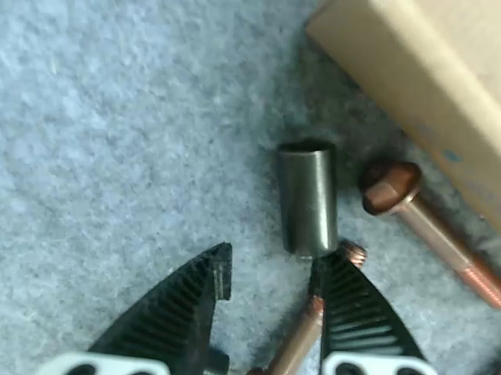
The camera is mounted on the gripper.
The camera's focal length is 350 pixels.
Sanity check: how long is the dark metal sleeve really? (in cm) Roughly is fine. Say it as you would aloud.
Four centimetres.
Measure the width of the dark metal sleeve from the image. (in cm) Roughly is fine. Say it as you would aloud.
Two centimetres.
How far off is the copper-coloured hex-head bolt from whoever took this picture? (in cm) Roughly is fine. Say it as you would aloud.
Eleven centimetres.
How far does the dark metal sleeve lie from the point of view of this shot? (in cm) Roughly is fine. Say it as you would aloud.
Eleven centimetres.
